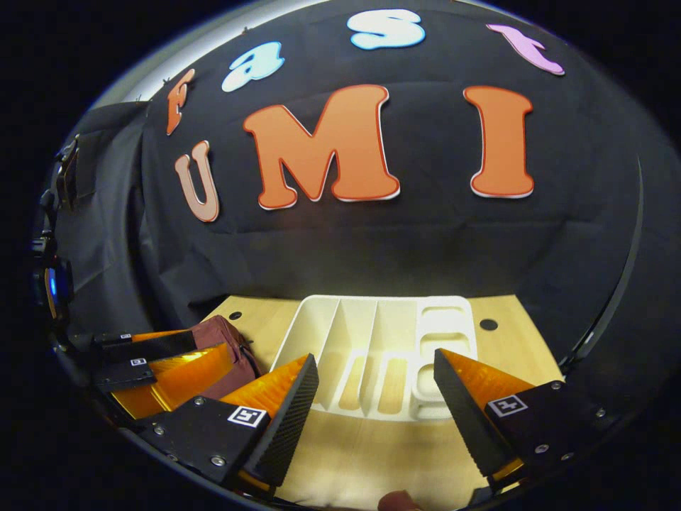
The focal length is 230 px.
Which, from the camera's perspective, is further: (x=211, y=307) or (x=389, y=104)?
(x=211, y=307)

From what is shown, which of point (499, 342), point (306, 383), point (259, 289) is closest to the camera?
point (306, 383)

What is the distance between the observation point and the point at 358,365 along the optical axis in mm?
481

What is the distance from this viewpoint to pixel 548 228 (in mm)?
387

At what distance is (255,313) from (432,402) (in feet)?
2.236

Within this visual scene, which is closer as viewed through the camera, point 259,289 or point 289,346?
point 289,346

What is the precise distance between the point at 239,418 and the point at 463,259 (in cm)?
58.9

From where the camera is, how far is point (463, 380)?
0.089 metres

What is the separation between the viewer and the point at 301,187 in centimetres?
51.1

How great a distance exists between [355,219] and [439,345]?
35.7 centimetres

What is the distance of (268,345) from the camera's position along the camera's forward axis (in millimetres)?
595

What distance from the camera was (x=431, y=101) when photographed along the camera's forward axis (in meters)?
0.319

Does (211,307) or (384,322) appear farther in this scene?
(211,307)

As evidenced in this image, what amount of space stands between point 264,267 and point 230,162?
38.9 cm

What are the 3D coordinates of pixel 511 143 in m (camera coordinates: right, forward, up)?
(0.331, 0.308, 0.264)

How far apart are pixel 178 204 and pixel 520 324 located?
1.242 metres

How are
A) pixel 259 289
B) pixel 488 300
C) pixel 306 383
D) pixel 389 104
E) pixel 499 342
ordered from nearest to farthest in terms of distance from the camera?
pixel 306 383 < pixel 389 104 < pixel 499 342 < pixel 488 300 < pixel 259 289

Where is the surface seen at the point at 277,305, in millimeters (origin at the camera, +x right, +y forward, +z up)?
(-236, 801, -205)

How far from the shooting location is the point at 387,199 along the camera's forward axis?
18.62 inches

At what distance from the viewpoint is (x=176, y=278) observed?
0.807 metres

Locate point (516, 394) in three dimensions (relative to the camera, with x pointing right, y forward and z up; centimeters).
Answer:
(7.3, 5.7, -6.8)

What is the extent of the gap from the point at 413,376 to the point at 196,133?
882mm

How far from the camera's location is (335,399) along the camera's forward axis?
1.284ft
